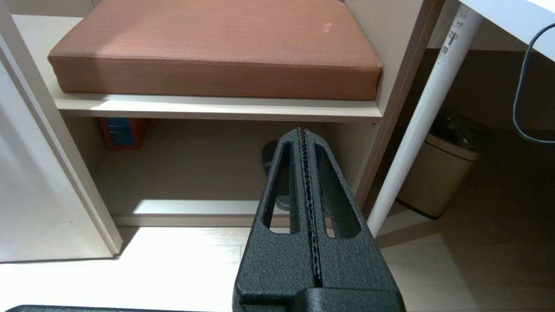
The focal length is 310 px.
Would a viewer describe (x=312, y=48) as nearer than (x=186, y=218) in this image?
Yes

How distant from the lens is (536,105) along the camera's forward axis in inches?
52.37

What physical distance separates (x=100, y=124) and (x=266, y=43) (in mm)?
630

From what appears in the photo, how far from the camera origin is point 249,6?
84.3 centimetres

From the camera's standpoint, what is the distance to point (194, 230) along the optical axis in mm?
907

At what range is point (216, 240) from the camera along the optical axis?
890 mm

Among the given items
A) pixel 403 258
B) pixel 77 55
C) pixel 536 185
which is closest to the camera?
pixel 77 55

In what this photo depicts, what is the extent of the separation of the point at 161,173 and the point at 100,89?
1.247 feet

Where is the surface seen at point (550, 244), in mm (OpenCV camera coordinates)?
(828, 270, 948)

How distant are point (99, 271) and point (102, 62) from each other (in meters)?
0.541

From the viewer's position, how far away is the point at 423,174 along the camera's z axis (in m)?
0.928

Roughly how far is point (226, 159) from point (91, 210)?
0.439 metres

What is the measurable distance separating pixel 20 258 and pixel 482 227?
1.332 metres

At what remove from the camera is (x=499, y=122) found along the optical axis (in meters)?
1.383

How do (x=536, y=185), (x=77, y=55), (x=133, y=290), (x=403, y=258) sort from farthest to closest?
(x=536, y=185), (x=403, y=258), (x=133, y=290), (x=77, y=55)

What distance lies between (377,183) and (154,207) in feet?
2.333

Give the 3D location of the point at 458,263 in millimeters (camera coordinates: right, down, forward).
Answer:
(515, 306, 887)

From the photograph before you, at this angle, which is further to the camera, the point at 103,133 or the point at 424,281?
the point at 103,133

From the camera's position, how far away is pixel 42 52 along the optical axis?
0.768m

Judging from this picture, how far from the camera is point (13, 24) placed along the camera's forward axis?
1.526 ft

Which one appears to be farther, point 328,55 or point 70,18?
point 70,18

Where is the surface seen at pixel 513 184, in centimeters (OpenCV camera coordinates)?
(84.6, 10.3, 112.0)

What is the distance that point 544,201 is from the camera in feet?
3.512
